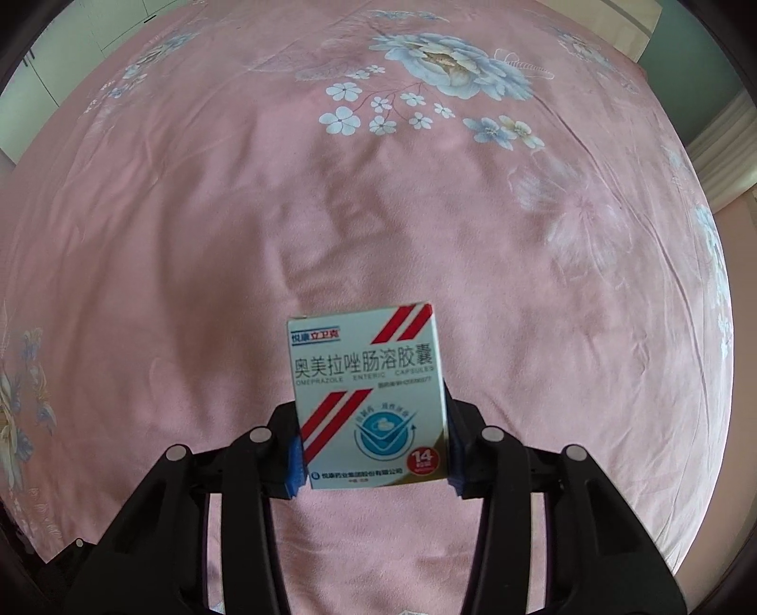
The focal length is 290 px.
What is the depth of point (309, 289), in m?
0.17
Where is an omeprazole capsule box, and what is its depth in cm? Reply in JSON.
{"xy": [369, 402], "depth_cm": 7.9}
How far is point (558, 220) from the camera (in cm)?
19.7
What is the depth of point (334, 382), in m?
0.08
